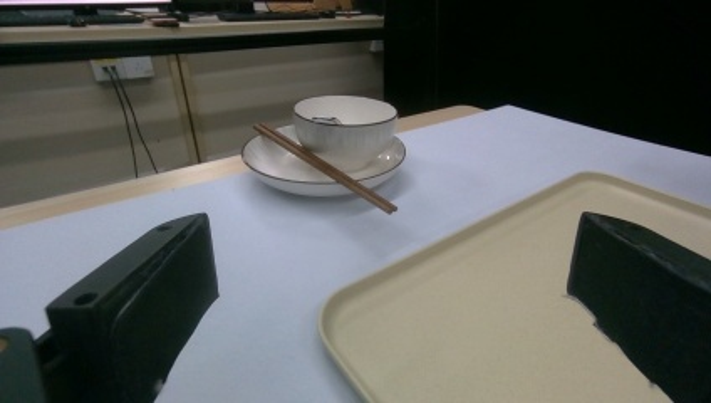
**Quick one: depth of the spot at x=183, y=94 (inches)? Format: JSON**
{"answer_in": 52.4}

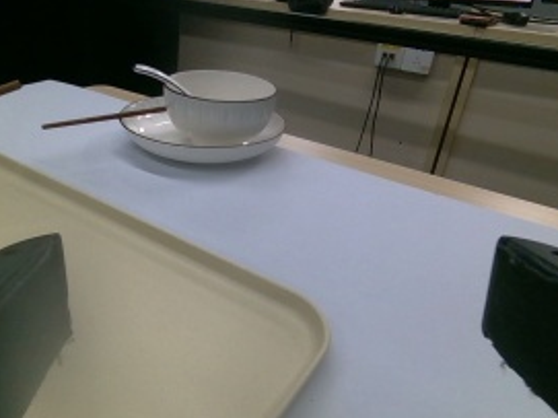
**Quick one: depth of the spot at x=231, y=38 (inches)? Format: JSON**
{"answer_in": 64.3}

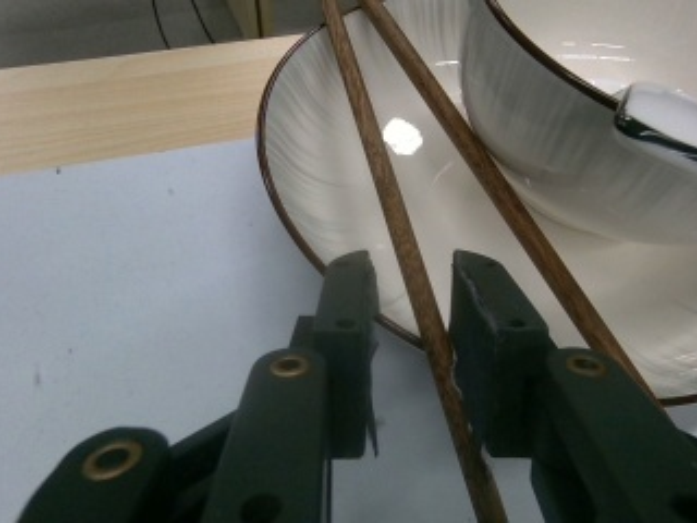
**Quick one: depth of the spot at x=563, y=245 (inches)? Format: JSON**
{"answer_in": 6.2}

